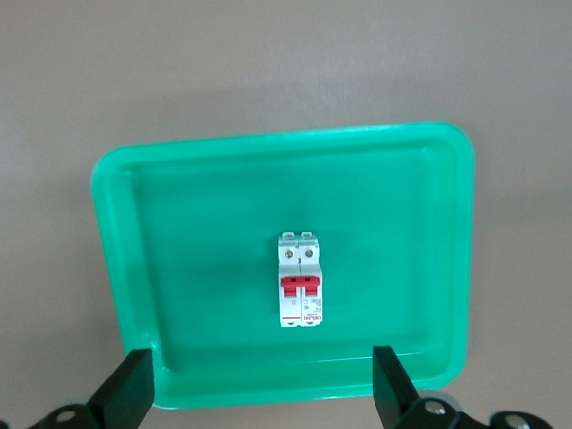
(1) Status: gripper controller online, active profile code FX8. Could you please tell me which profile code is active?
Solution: The active profile code is FX8.
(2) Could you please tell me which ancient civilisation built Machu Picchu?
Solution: Machu Picchu was built by the Inca civilisation.
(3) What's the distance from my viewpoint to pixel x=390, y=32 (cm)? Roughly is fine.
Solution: roughly 32 cm
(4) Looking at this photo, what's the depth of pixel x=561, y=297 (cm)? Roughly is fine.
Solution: roughly 38 cm
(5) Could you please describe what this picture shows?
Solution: A white circuit breaker with a red switch lies in a green tray on a grey surface, with two black gripper fingers at the bottom edge.
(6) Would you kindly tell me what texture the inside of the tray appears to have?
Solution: Smooth and slightly shiny
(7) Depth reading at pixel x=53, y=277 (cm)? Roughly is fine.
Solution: roughly 38 cm
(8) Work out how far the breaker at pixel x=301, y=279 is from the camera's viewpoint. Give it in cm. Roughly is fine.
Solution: roughly 31 cm
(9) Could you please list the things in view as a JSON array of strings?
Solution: ["green tray", "white circuit breaker with a red switch", "two black gripper fingers", "grey surface"]
